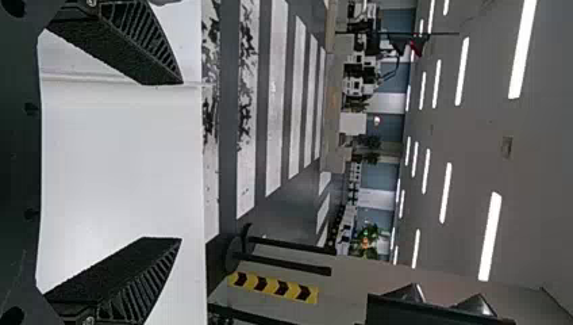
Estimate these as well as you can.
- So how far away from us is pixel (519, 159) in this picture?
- 3.188 m
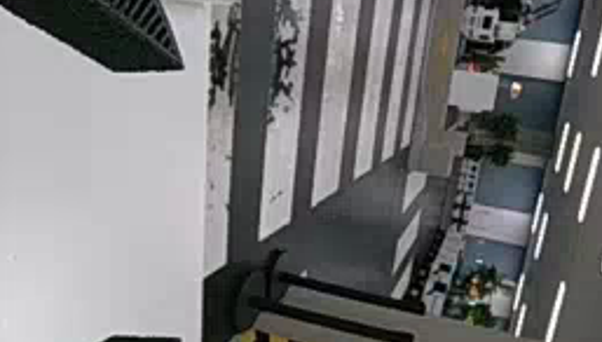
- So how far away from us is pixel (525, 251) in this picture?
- 13.404 m
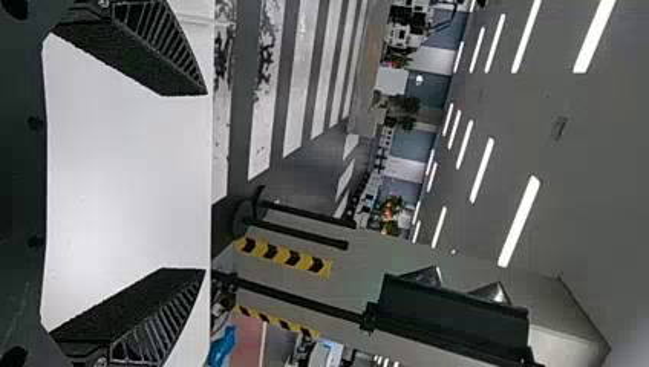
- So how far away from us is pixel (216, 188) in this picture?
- 2.194 m
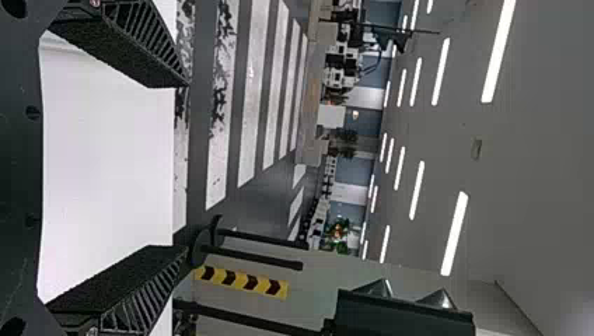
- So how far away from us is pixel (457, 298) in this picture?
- 2.550 m
